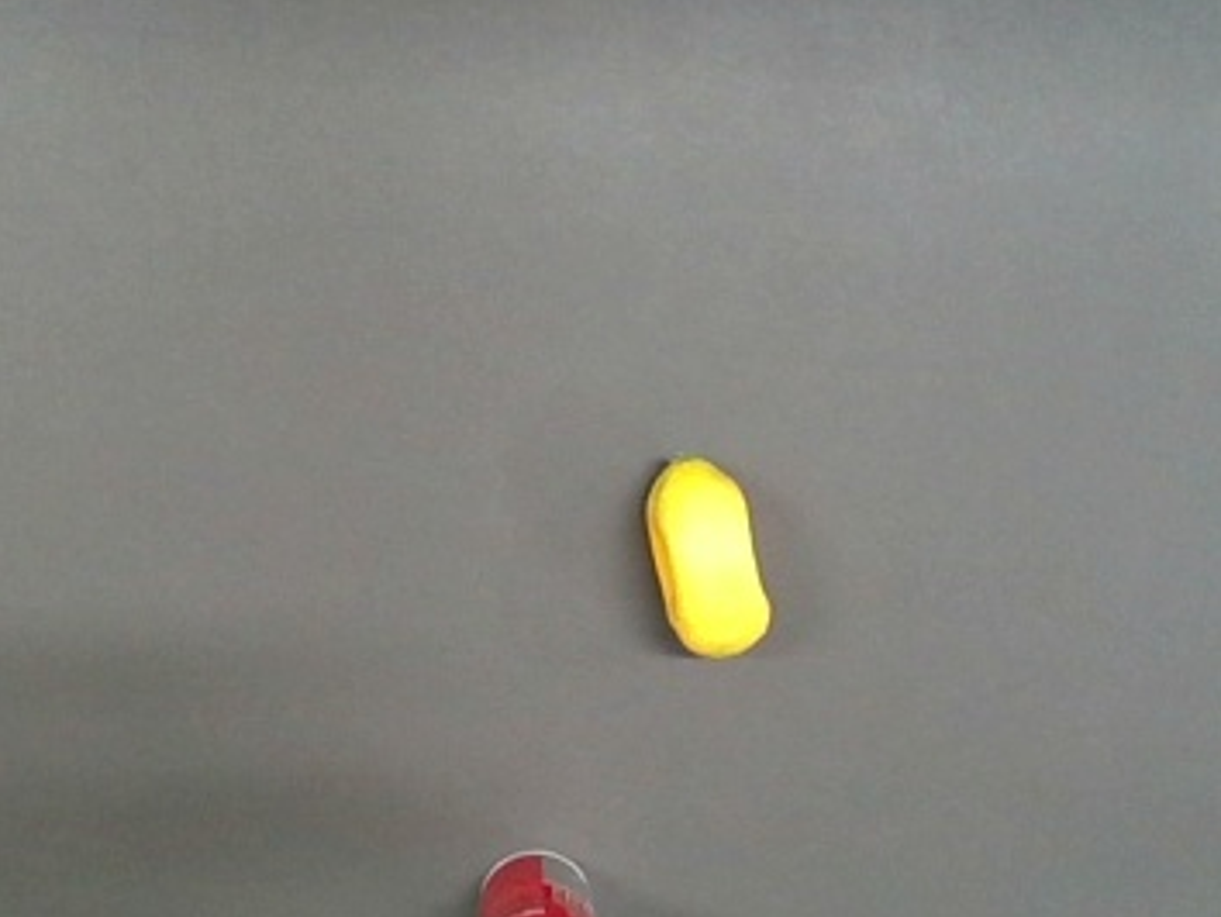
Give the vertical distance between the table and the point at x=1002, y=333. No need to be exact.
0mm.
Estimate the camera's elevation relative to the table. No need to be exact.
587mm.
